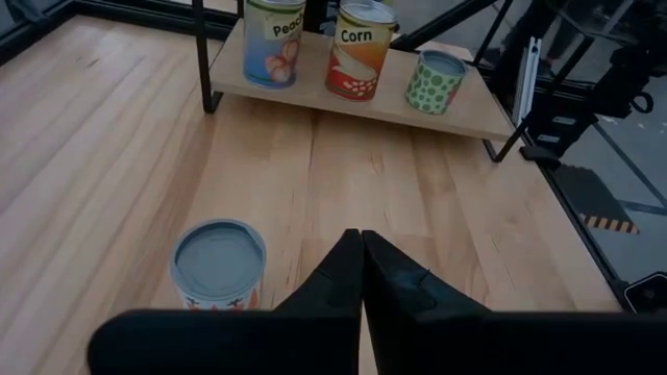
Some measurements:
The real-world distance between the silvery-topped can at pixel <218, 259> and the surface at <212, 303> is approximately 1 inch.
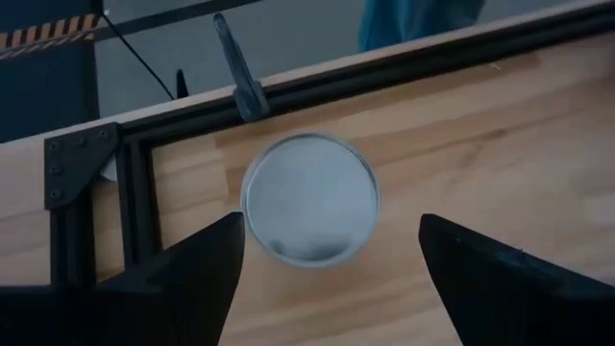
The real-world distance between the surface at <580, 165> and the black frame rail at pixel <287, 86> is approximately 10 inches.
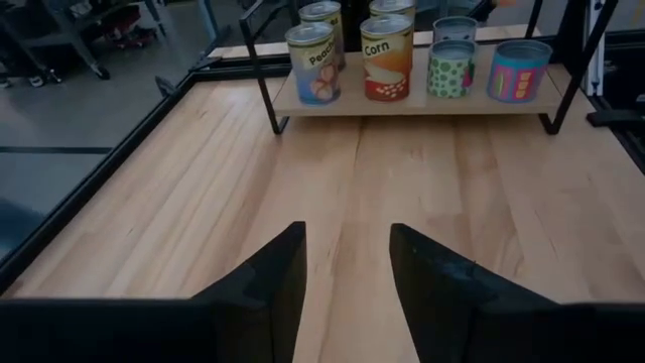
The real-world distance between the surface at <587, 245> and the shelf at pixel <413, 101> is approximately 11 inches.
